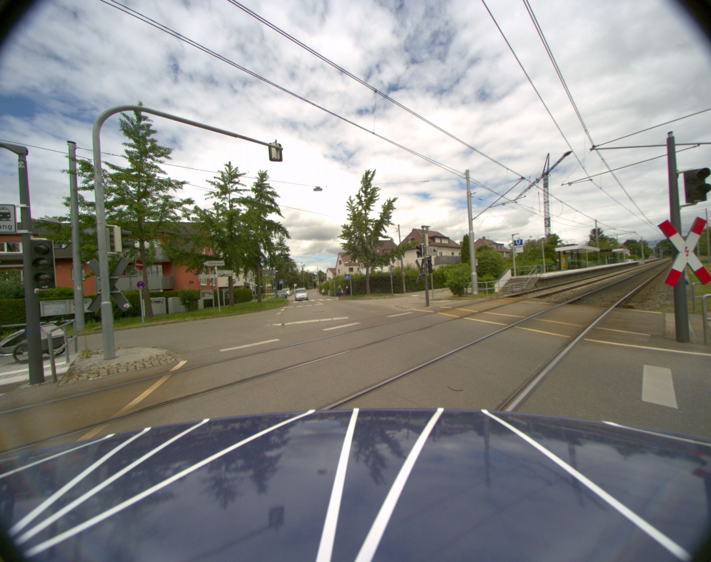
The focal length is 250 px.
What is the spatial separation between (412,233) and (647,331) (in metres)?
43.7

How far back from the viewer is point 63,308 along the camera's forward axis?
14235 mm

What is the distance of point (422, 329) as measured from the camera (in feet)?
25.7

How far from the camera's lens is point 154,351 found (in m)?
7.34

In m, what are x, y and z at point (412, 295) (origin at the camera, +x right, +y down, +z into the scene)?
(6.27, 1.27, 27.87)

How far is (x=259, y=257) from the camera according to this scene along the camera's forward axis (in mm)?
23857

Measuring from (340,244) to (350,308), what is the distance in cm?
1435

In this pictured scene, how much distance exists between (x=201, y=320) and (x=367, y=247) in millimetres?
15673

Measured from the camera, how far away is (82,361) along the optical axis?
6171 millimetres

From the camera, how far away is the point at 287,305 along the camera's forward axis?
23134mm

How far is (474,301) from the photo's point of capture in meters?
15.1

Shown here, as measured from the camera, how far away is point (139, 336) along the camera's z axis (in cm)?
1061

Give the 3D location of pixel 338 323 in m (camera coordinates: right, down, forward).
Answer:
(-0.75, 1.57, 9.98)

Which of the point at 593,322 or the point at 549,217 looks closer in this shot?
the point at 593,322

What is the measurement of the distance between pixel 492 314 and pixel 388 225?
17.7 m

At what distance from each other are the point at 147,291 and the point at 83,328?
10.6 feet

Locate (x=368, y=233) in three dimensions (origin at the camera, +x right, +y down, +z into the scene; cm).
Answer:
(124, -537, 2687)

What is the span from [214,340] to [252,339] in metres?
1.44

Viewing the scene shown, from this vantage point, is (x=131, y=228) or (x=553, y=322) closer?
(x=553, y=322)

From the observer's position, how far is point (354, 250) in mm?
28942

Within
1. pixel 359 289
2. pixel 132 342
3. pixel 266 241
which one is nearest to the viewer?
pixel 132 342

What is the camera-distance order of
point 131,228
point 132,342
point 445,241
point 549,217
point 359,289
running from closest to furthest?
point 132,342 < point 131,228 < point 359,289 < point 445,241 < point 549,217
